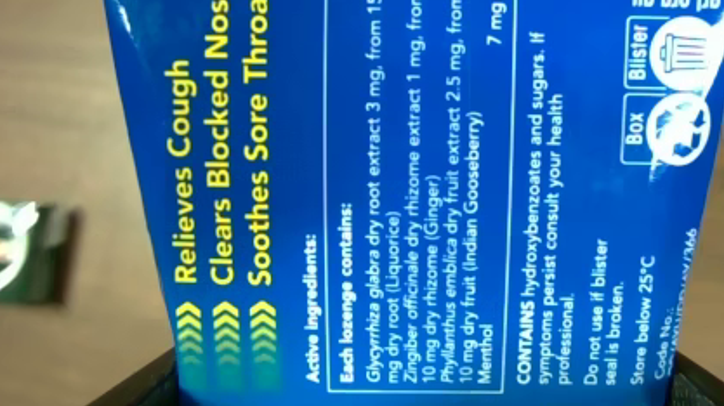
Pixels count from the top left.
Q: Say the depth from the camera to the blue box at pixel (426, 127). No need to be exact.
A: About 3 inches
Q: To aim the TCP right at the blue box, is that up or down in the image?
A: Up
